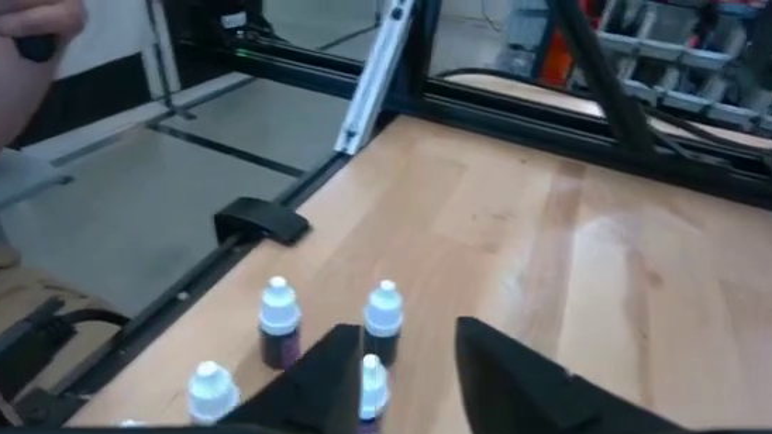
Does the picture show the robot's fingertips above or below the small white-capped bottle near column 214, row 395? above
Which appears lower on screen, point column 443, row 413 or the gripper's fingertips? point column 443, row 413
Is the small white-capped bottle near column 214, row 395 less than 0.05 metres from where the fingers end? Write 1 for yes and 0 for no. 0
